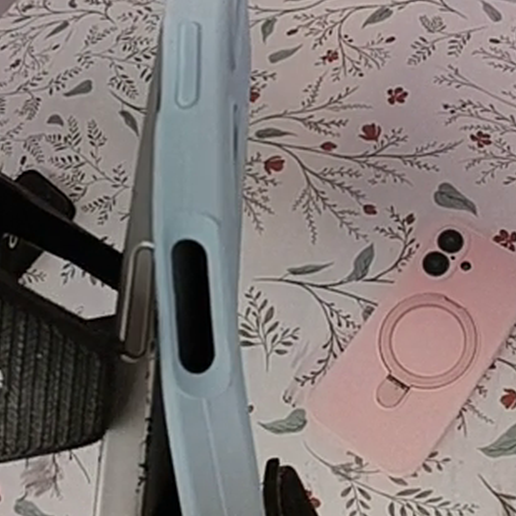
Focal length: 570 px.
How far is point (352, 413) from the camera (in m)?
0.293
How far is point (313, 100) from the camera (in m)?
0.432
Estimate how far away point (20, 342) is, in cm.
7.0
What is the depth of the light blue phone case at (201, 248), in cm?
8.8
